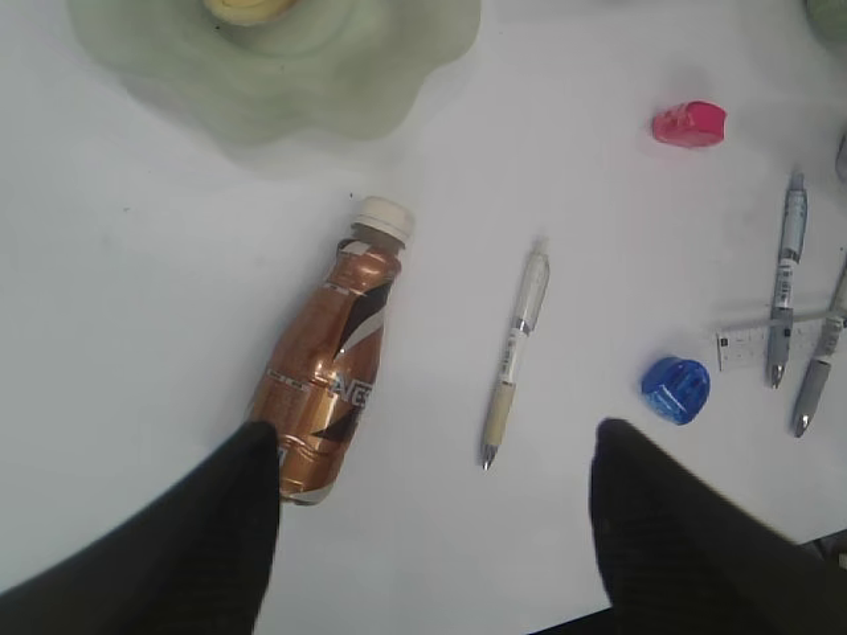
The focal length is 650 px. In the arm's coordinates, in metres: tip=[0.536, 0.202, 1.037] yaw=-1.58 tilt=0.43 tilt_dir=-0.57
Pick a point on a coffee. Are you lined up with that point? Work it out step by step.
Coffee: pixel (332, 377)
Where the gripper would land: (329, 356)
Offset right in the picture ≈ 0.002 m
Offset up in the picture ≈ -0.011 m
Picture right, in the arm's axes = (cos(yaw), sin(yaw)) = (cos(-1.58), sin(-1.58)) = (-0.009, -1.000)
Picture up, in the arm's axes = (-sin(yaw), cos(yaw)) = (1.000, -0.009)
Move = offset right · picture right + offset up · picture up = 0.002 · (-0.009, -1.000) + (-0.011) · (1.000, -0.009) = (-0.011, -0.002) m
Target = tip + move = (0.536, 0.202) + (-0.011, -0.002) = (0.525, 0.200) m
Distance to move = √((-0.011)² + (-0.002)²) = 0.011 m
Lined up (within 0.02 m)? 0.011 < 0.02, so yes
